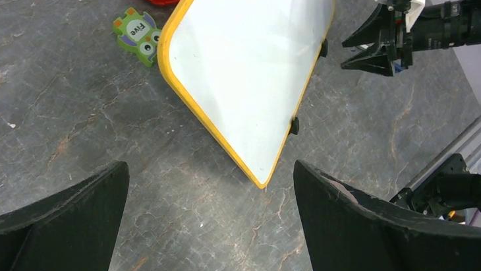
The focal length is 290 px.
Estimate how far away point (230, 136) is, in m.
0.291
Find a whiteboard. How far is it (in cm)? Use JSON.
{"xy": [244, 31], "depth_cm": 26.5}
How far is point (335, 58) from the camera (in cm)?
51.7
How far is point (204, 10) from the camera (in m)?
0.210
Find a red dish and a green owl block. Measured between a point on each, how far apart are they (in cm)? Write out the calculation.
Red dish: at (161, 0), depth: about 38.0 cm
Green owl block: at (136, 30), depth: about 36.7 cm
Offset in the image plane: about 5.4 cm
Depth offset = 38.0 - 36.7 = 1.3 cm
Total distance = sqrt(offset in the image plane^2 + depth offset^2) = sqrt(5.4^2 + 1.3^2) = 5.6 cm
